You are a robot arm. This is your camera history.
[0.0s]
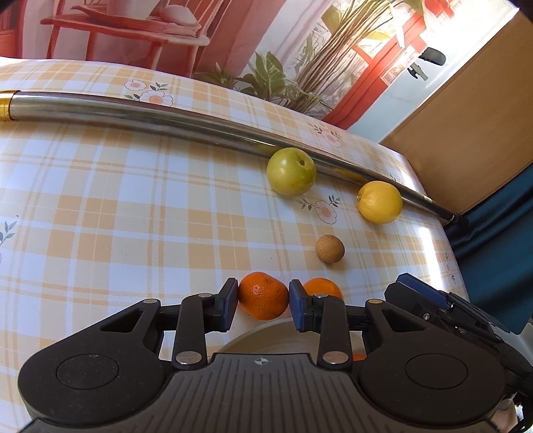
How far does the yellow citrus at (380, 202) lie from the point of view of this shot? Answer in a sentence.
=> The yellow citrus at (380, 202) appears at a camera distance of 27.1 centimetres.
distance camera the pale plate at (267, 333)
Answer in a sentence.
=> The camera sees the pale plate at (267, 333) at a depth of 14.1 centimetres.
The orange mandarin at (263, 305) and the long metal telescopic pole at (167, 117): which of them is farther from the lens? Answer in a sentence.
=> Depth comparison of the orange mandarin at (263, 305) and the long metal telescopic pole at (167, 117): the farther is the long metal telescopic pole.
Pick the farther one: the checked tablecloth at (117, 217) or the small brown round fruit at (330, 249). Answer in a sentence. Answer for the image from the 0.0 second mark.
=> Between the checked tablecloth at (117, 217) and the small brown round fruit at (330, 249), the more distant from the lens is the small brown round fruit.
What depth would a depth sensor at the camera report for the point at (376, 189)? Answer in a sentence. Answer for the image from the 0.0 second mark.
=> Seen from the camera, the point at (376, 189) lies at a depth of 27.4 centimetres.
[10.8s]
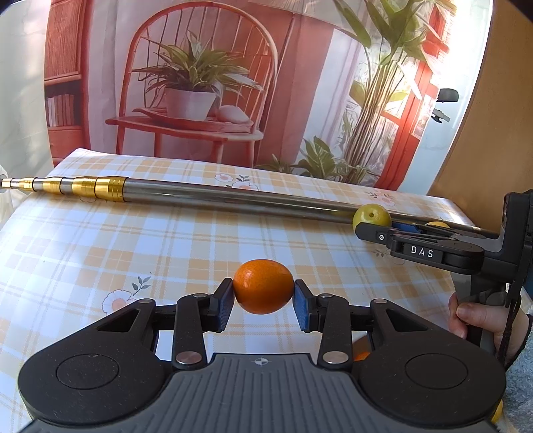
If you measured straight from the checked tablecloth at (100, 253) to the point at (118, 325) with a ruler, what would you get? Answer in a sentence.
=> The distance separating the checked tablecloth at (100, 253) and the point at (118, 325) is roughly 16.9 centimetres.
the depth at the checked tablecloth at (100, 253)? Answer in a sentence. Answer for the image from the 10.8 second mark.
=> The scene depth at the checked tablecloth at (100, 253) is 20.7 centimetres.
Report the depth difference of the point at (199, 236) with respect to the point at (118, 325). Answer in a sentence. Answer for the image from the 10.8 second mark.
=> The depth of the point at (199, 236) exceeds that of the point at (118, 325) by 18.3 centimetres.
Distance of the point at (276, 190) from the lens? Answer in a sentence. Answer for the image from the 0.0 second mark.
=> The picture puts the point at (276, 190) at a depth of 23.8 centimetres.
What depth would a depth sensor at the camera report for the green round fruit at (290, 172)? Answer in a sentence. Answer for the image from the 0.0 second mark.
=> Seen from the camera, the green round fruit at (290, 172) lies at a depth of 22.2 centimetres.
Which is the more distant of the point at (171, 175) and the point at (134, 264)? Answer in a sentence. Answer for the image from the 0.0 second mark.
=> When the point at (171, 175) and the point at (134, 264) are compared by camera distance, the farther is the point at (171, 175).
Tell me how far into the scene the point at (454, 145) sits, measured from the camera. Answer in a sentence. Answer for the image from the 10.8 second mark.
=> From the lens, the point at (454, 145) is about 51.8 centimetres away.
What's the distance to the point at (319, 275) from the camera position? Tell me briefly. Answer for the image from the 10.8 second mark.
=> The point at (319, 275) is at a depth of 24.9 centimetres.
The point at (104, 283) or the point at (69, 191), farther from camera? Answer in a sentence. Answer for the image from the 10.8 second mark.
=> Between the point at (104, 283) and the point at (69, 191), the object deeper in the scene is the point at (69, 191).
